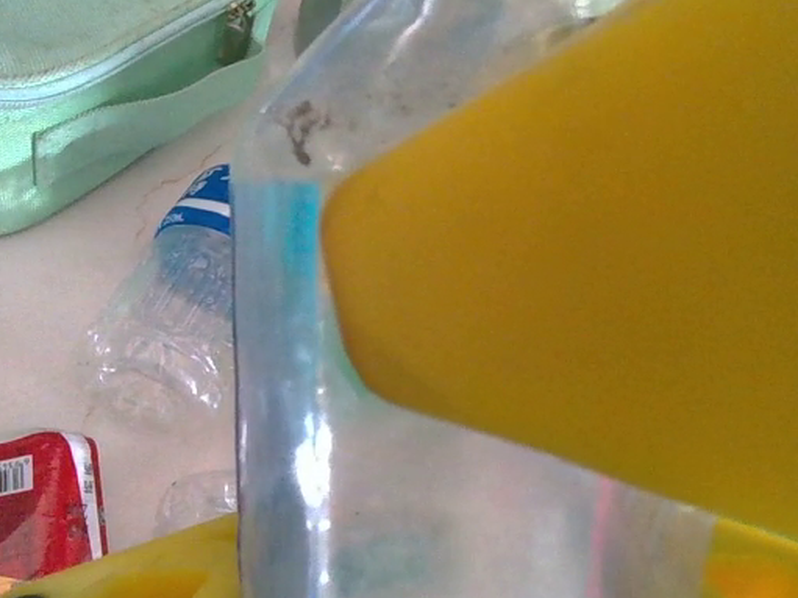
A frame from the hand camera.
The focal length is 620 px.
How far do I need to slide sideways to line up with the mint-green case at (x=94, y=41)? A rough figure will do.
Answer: I'd say 15 centimetres to the left.
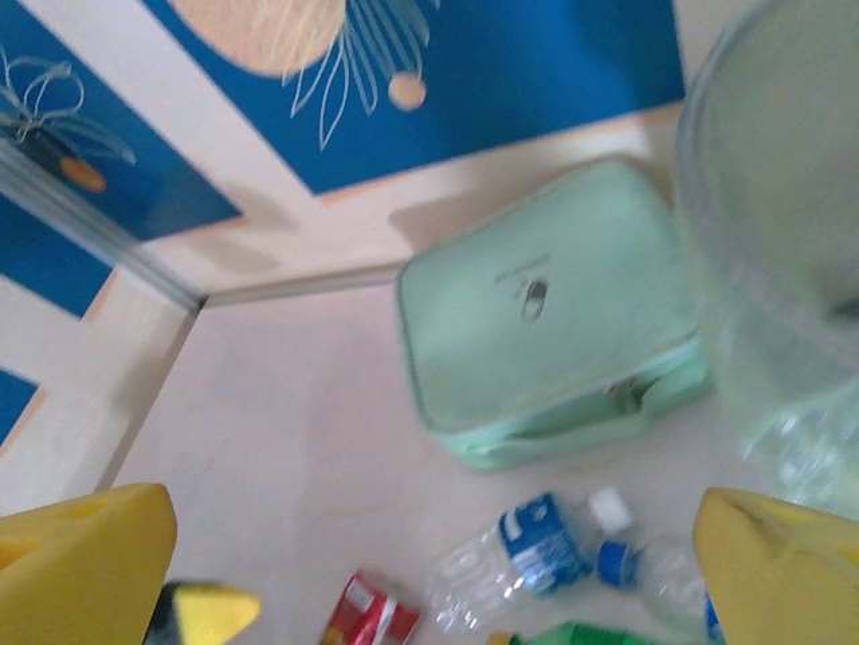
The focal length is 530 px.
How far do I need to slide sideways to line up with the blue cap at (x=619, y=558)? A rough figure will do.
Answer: I'd say 13 centimetres to the right.
